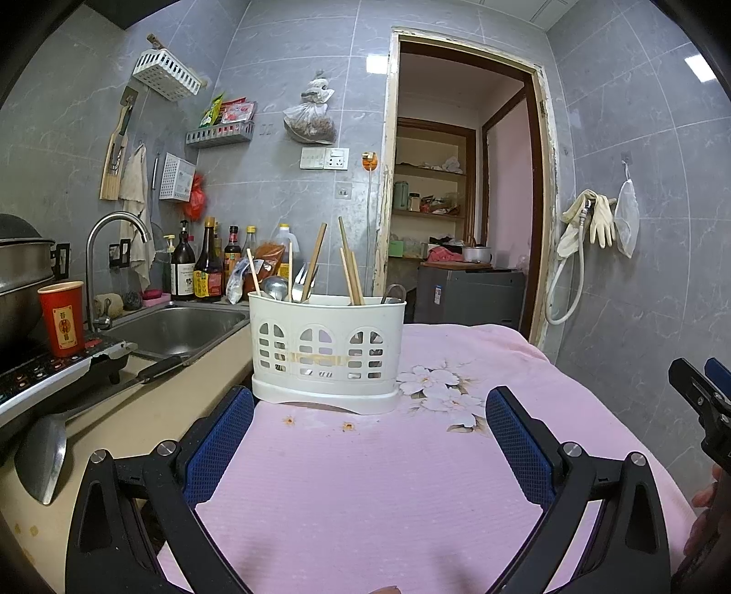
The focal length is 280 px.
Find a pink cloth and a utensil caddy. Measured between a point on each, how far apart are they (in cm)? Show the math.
Pink cloth: pixel (410, 498), depth ~ 18.2 cm
Utensil caddy: pixel (331, 351), depth ~ 29.5 cm
Offset across the image ~ 12.6 cm
Depth offset = 29.5 - 18.2 = 11.3 cm
Straight-line distance = sqrt(offset across the image**2 + depth offset**2) = sqrt(12.6**2 + 11.3**2) = 16.9 cm
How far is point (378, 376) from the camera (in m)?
0.31
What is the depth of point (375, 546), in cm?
13.6
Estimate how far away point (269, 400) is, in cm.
31.5
